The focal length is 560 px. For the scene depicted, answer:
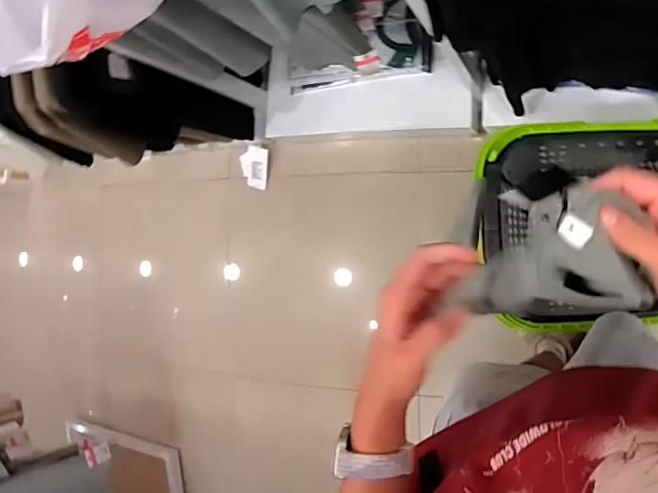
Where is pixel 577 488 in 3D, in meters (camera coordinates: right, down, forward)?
(0.153, 0.163, 0.316)

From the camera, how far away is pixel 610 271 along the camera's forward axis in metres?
0.297

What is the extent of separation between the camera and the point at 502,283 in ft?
1.282

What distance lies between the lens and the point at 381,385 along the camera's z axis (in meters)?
0.406

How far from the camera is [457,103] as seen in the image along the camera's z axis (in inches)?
53.69

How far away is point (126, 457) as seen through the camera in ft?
6.264

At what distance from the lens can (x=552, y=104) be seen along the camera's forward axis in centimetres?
120.3

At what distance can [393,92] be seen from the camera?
1.434m

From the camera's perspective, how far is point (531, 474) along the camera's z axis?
1.195ft

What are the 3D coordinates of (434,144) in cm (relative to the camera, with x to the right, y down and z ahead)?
(28.1, -27.5, 147.4)

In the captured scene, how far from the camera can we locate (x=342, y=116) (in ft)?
5.021
